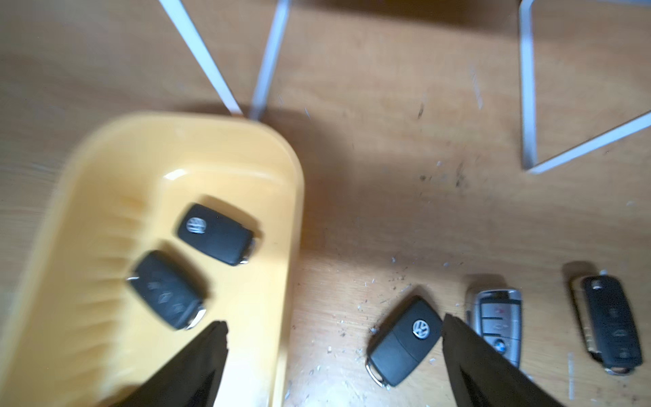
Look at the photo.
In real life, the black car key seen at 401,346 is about seven centimetres long.
